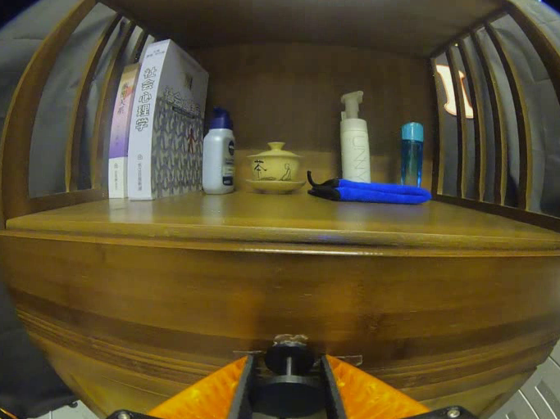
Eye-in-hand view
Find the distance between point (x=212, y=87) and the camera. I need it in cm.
Roughly 47.7 cm.

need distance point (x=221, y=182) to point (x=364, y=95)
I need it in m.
They're about 0.340 m apart.

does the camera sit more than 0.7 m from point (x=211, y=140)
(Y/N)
N

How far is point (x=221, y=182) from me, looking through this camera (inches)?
That's 14.7 in.

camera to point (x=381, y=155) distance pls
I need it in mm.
Its depth is about 483 mm.

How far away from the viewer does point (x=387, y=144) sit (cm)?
Somewhere near 48.0 cm.

